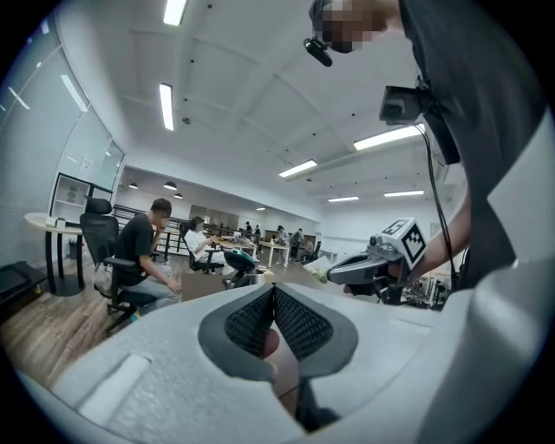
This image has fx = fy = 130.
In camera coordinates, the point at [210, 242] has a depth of 2.1 meters.
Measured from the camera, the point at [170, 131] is 2.7 meters away.
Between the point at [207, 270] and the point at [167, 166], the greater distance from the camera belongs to the point at [167, 166].
